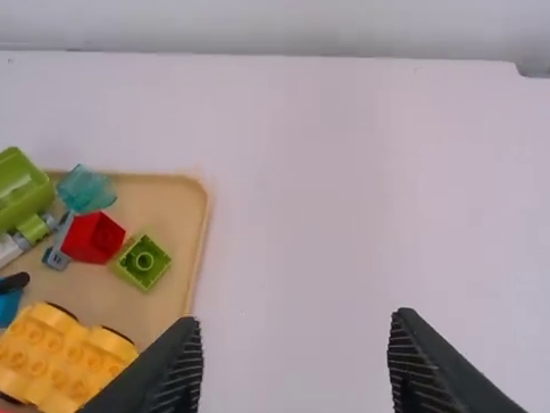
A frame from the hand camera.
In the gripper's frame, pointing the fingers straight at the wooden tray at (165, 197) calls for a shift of 0.115 metres left and 0.118 metres down.
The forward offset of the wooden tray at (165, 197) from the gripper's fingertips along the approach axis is 0.276 metres.
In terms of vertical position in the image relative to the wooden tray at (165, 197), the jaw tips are further down.
